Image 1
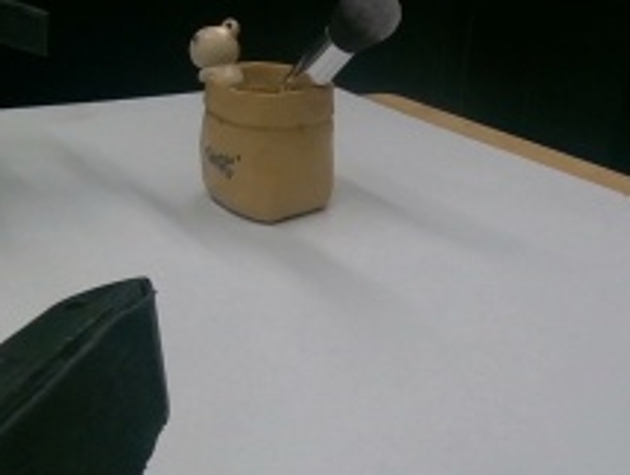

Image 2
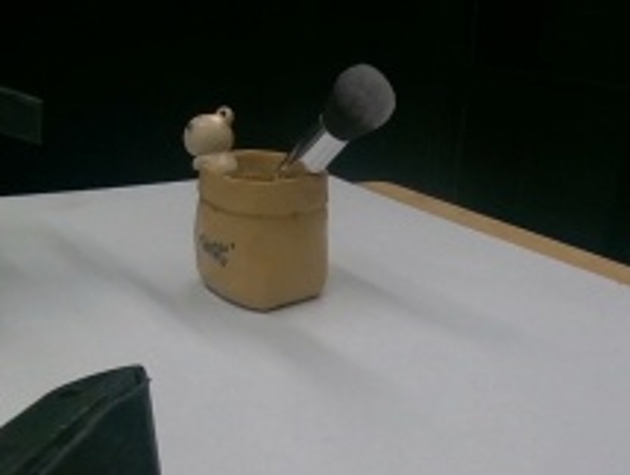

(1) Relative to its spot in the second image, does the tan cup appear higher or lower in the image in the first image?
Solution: Higher.
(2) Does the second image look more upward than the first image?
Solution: Yes.
